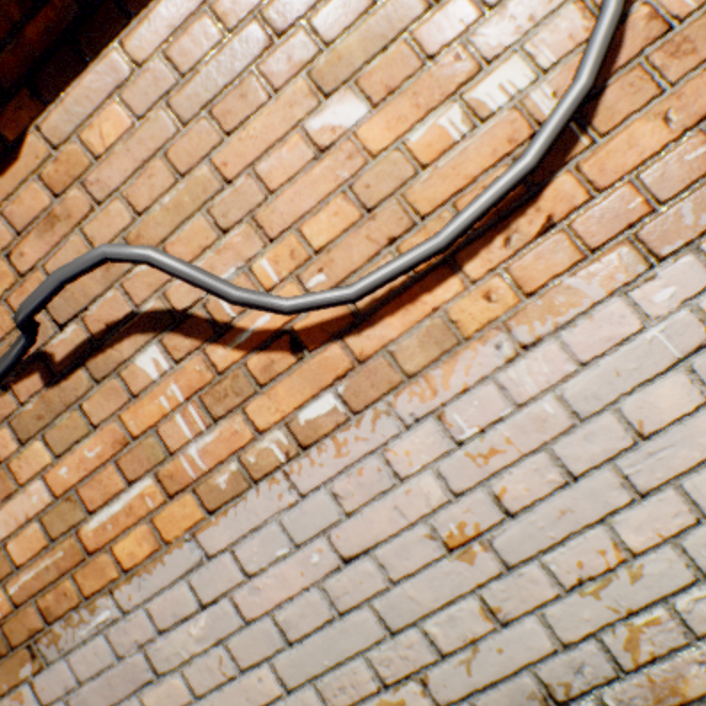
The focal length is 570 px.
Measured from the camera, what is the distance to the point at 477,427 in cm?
135

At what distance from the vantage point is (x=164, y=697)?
150cm

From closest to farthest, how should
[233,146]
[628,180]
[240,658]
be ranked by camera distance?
[628,180], [233,146], [240,658]

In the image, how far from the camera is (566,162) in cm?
129

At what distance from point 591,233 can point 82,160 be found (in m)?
1.24

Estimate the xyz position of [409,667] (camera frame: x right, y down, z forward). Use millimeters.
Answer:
(119, 725, 1388)

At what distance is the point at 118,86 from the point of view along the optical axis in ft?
4.43

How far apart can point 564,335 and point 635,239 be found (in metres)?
0.24

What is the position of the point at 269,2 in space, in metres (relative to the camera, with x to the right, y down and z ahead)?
(-0.20, -0.84, 1.31)

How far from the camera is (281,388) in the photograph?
1415 mm

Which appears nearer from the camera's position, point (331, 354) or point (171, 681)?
point (331, 354)

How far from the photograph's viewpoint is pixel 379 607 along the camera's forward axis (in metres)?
1.40

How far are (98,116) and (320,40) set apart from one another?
597mm

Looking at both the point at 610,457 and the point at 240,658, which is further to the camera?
the point at 240,658

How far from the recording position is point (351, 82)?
4.36 ft

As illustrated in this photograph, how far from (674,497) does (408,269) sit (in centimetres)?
71

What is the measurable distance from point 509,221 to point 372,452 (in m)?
0.61

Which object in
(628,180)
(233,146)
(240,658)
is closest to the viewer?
(628,180)

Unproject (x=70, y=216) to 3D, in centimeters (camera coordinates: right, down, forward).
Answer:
(-77, -37, 143)

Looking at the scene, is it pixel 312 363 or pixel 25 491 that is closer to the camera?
pixel 312 363

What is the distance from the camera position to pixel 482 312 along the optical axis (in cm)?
133

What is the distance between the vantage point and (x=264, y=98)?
4.43 feet

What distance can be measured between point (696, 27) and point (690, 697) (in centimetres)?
135
